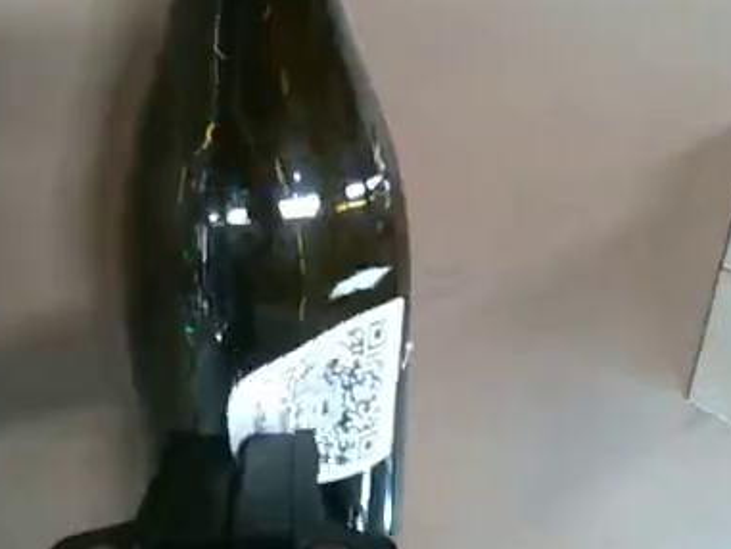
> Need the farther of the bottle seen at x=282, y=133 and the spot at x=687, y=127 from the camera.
the spot at x=687, y=127
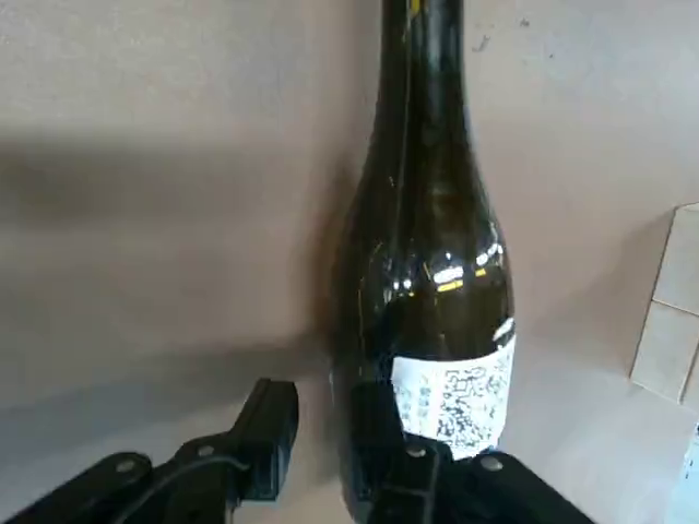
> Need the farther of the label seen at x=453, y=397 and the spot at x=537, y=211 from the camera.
the spot at x=537, y=211
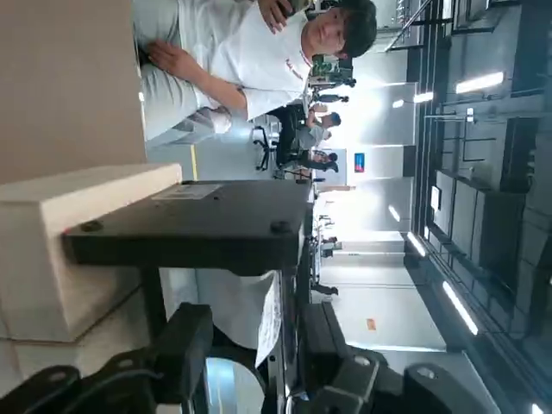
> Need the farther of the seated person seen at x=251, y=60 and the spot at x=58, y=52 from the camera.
the seated person seen at x=251, y=60
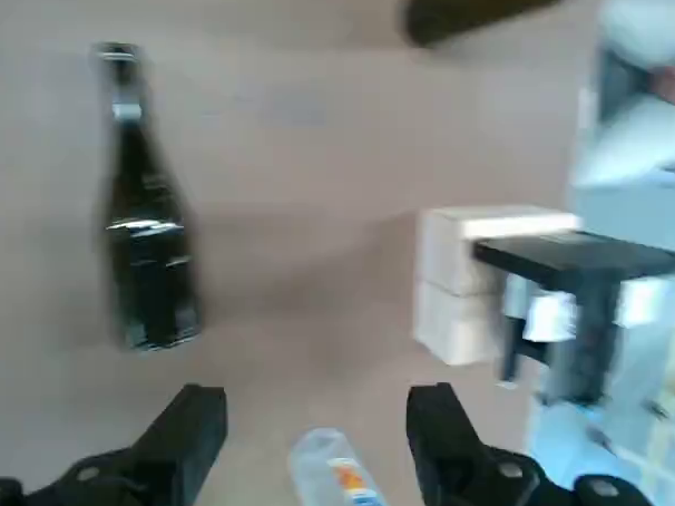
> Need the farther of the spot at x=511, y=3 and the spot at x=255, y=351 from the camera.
the spot at x=255, y=351
